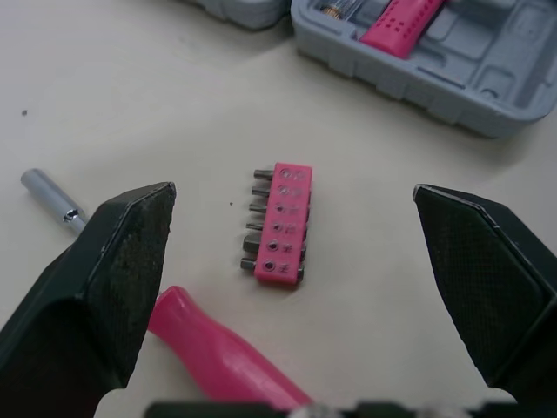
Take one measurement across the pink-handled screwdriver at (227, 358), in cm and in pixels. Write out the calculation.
Actual size ≈ 1.8 cm
Endpoints: (201, 388), (243, 340)
Size in the image = √((243 − 201)² + (388 − 340)²) = 64 px
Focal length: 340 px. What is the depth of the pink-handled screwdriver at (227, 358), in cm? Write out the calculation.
Depth = focal length × actual size ÷ size in the image = 340 × 1.8 ÷ 64 = 9.6 cm
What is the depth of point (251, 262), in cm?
12.7
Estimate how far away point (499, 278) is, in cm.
6.3
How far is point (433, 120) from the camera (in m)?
0.148
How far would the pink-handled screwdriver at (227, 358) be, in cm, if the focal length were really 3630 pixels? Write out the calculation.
Depth = focal length × actual size ÷ size in the image = 3630 × 1.8 ÷ 64 = 102.1 cm
